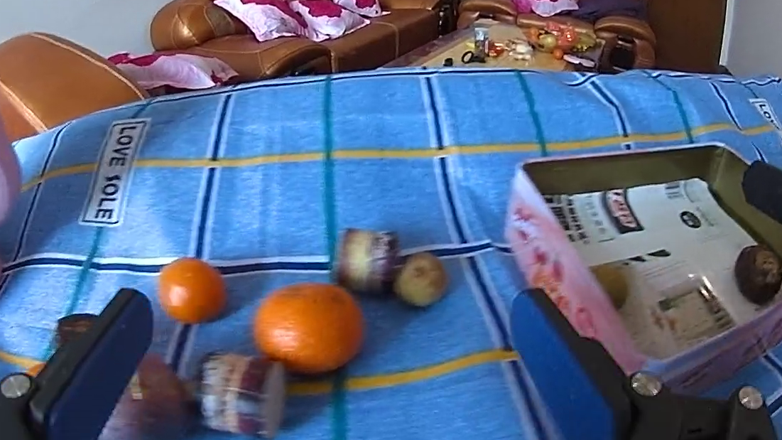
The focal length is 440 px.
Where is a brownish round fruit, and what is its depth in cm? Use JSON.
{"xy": [420, 278], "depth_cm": 20.1}
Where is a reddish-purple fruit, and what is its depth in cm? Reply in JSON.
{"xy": [147, 417], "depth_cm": 12.5}
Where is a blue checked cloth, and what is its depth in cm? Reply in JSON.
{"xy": [413, 136], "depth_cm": 30.0}
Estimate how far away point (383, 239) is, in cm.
21.3
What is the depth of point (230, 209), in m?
0.268
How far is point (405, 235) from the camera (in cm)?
25.3
